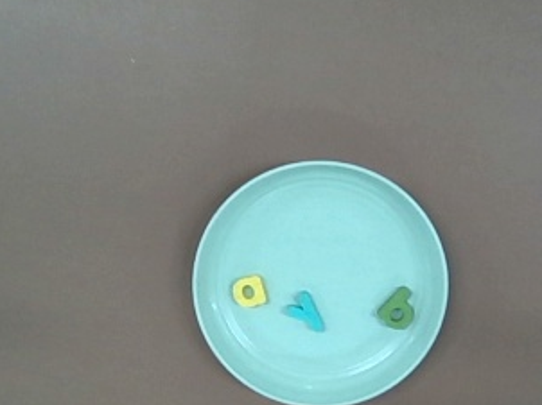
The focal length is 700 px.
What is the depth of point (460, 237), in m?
0.55
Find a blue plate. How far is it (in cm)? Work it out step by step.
Location: (331, 237)
Opposite edges: (192, 284), (447, 284)
Size in pixels = 447 - 192 = 255 px
Actual size ≈ 19.9 cm
Depth = focal length * actual size / size in pixels = 700 * 19.9 / 255 = 54.6 cm
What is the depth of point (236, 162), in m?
0.55
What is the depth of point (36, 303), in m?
0.58
